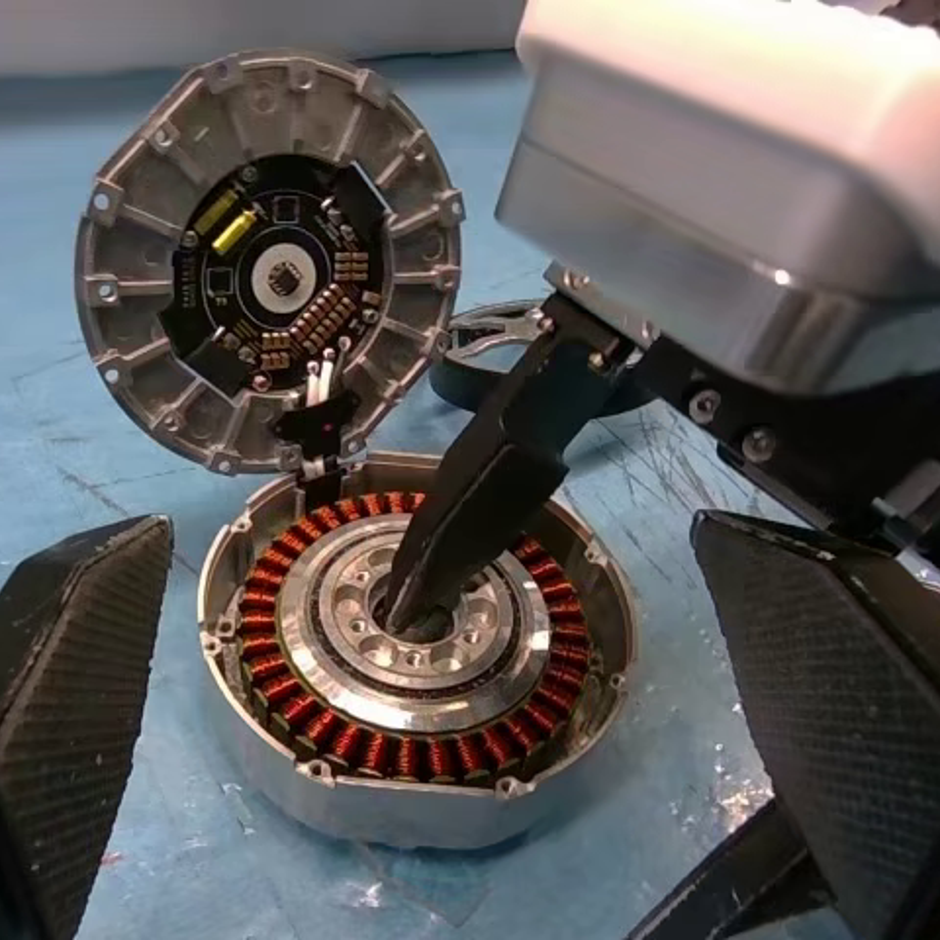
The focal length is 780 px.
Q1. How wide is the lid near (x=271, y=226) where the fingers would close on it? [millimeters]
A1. 87 millimeters

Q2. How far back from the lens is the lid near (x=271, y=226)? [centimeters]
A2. 17.1 centimeters

